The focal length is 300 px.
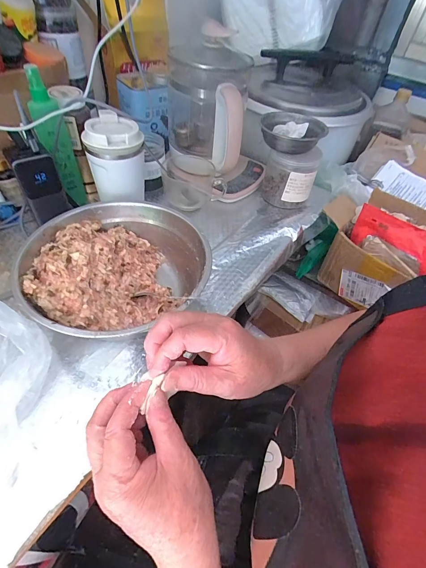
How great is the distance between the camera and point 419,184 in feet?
2.33

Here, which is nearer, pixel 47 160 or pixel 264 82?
pixel 47 160

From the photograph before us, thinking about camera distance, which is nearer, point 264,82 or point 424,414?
point 424,414

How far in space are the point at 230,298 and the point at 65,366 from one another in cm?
23.4

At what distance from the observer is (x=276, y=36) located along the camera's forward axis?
34.56 inches

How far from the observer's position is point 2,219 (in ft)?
1.67

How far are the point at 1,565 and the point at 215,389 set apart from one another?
230mm

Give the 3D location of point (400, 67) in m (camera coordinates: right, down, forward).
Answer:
(0.541, -0.623, 0.852)

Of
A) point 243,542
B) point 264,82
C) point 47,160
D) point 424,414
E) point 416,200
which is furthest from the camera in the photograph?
point 264,82

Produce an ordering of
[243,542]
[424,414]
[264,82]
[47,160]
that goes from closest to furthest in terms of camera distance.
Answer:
[424,414] < [243,542] < [47,160] < [264,82]

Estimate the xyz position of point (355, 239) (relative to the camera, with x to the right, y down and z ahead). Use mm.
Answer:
(289, -91, 603)

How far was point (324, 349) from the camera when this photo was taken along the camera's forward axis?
0.32 meters

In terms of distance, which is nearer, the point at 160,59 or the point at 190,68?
the point at 190,68

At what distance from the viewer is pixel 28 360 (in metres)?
0.32

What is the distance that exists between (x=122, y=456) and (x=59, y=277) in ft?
0.77

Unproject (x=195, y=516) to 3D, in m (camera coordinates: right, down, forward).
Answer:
(-0.012, 0.157, 0.200)

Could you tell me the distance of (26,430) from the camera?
306mm

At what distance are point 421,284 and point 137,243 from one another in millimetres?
359

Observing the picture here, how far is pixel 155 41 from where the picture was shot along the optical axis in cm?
69.3

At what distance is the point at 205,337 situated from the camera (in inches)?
9.02

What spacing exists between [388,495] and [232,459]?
0.682ft

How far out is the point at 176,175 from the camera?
2.079ft

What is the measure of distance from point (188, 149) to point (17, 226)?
35.2 centimetres
